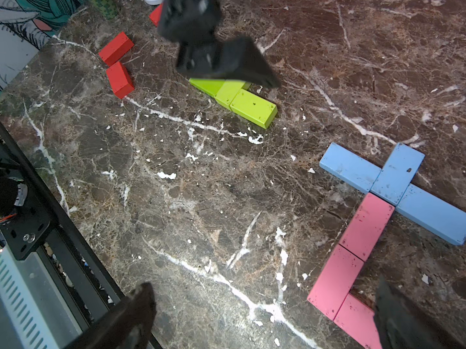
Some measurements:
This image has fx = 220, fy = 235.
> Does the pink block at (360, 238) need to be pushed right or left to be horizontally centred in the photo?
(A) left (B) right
A
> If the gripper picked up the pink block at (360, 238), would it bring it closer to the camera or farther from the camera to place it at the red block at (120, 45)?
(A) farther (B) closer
A
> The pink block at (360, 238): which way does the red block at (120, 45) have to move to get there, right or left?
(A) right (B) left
A
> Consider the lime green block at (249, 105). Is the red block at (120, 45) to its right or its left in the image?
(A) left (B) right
A
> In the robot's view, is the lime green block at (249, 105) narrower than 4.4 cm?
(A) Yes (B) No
A
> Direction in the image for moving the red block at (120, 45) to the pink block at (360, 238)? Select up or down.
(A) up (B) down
B
